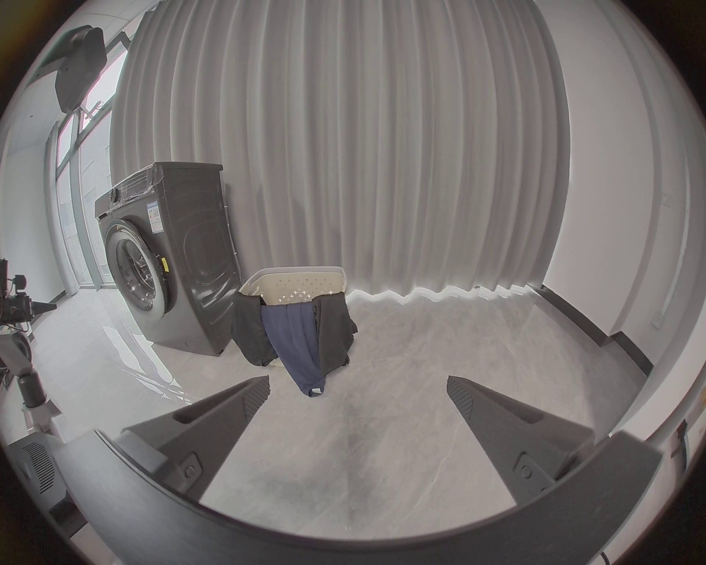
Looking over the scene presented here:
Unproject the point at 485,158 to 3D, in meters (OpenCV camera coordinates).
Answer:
(0.762, -0.713, 0.845)

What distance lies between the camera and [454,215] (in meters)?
0.98

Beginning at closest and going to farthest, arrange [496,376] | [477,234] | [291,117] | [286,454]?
[286,454] → [496,376] → [291,117] → [477,234]

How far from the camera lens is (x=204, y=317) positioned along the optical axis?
684 mm

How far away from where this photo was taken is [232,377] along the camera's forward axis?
67.4cm

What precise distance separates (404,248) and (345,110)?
80.3 cm

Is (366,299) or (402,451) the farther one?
(366,299)

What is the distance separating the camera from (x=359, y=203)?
3.296ft

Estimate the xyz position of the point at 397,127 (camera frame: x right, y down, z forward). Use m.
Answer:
(0.225, -0.791, 0.796)

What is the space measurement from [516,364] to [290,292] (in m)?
1.12

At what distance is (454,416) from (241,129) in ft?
5.39

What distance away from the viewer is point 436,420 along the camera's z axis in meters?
0.53

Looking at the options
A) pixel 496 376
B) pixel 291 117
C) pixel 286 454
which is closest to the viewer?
pixel 286 454

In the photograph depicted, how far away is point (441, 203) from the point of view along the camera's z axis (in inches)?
39.26

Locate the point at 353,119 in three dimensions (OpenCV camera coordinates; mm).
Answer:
(1, -802, 768)

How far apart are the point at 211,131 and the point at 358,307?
53.55 inches

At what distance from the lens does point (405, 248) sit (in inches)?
42.94

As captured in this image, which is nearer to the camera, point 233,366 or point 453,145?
point 233,366

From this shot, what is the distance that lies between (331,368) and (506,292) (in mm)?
1451

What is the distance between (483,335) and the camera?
0.89 m

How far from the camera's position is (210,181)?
67.6cm

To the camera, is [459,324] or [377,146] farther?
[459,324]

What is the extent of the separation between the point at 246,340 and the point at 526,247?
1753mm
